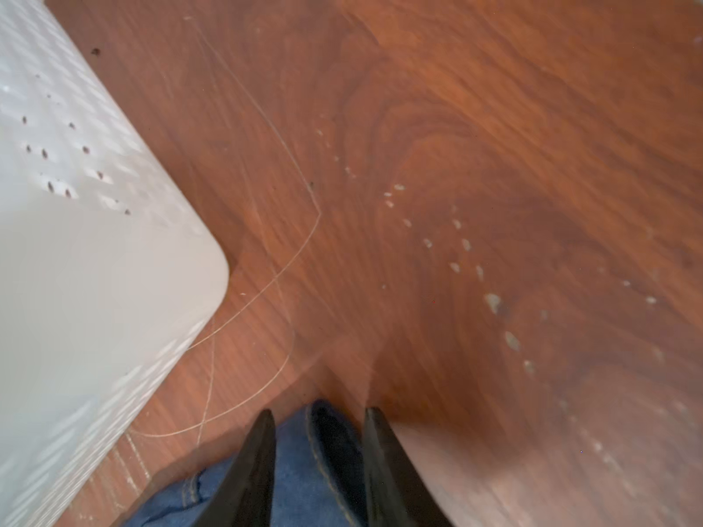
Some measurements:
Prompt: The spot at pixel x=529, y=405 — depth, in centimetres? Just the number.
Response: 9

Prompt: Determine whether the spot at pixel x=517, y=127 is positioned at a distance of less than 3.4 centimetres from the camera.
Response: no

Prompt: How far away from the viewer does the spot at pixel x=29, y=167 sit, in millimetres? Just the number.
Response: 59

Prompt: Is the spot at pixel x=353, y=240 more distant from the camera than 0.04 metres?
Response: yes

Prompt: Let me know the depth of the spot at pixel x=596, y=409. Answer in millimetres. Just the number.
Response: 83

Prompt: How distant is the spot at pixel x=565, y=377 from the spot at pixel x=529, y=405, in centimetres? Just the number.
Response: 1

